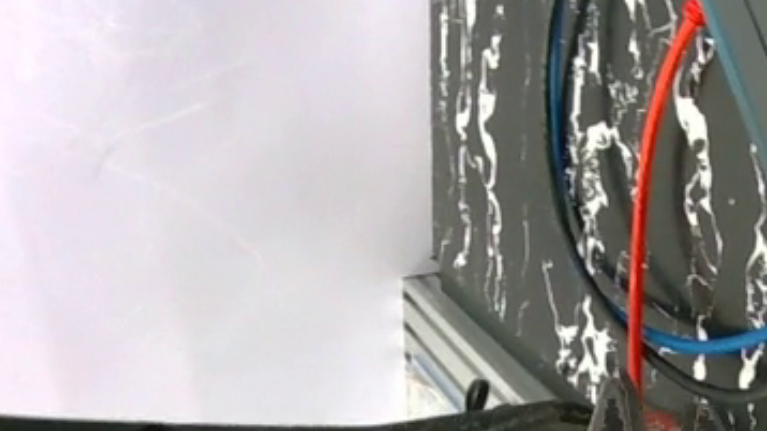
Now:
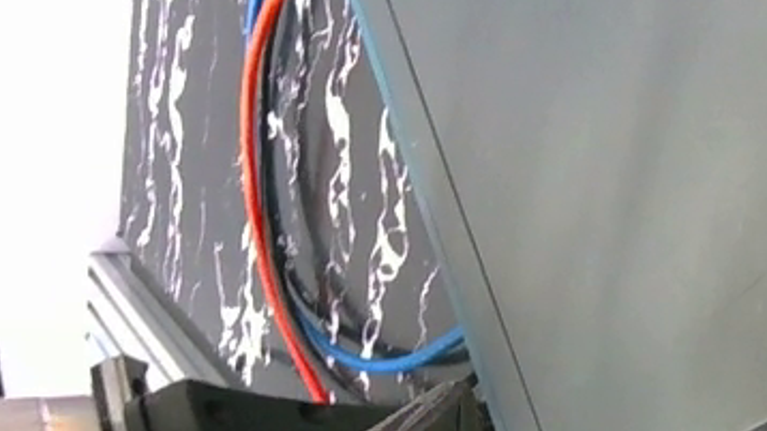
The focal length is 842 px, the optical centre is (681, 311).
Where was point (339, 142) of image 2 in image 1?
[695, 144]
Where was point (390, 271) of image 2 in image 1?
out of view
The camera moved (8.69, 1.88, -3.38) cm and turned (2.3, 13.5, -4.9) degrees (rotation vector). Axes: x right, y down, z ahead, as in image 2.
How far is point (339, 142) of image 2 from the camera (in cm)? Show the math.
In image 1: (695, 144)
Lens distortion: small
Corrected for the turn = (695, 144) rotated by (-2.3, -13.5, 4.9) degrees = (508, 169)
Disparity in x = 508 - 339 = 169 px
Pixels from centre = 508 - 681 = -173 px
Depth = (focal length * move right - pixels from centre * move ahead) / disparity = (842 * 8.69 - (-173) * (-3.38)) / 169 = (7316.98 - 584.74) / 169 = 6732.24 / 169 = 39.8 cm
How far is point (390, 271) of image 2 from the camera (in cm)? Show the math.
In image 1: out of view, so can't triangulate
Depth by eye ~ 37.1 cm
